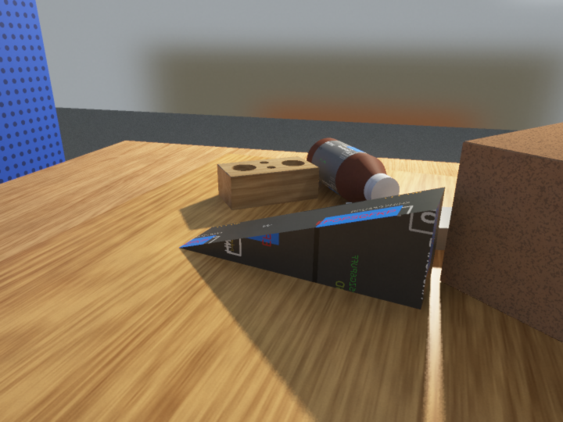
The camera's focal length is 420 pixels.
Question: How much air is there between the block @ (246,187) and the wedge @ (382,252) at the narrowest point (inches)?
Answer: 1.7

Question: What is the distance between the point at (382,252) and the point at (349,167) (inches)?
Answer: 6.4

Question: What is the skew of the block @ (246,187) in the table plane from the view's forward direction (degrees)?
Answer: 67

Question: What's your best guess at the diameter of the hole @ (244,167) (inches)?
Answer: 1.0

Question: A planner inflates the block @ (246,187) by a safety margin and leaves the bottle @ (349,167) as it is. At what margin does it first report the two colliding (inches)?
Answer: 0.4

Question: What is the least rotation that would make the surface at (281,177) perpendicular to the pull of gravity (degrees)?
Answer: 90

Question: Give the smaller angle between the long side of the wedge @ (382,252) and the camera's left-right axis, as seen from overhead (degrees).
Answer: 26

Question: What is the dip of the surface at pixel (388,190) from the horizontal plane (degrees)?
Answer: 90

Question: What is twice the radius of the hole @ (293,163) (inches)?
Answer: 1.0

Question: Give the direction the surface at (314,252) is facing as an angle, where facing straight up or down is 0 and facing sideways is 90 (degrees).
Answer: 90

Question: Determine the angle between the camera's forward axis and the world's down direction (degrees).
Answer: 68

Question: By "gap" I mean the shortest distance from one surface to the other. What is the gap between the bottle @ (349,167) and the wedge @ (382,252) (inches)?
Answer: 3.1

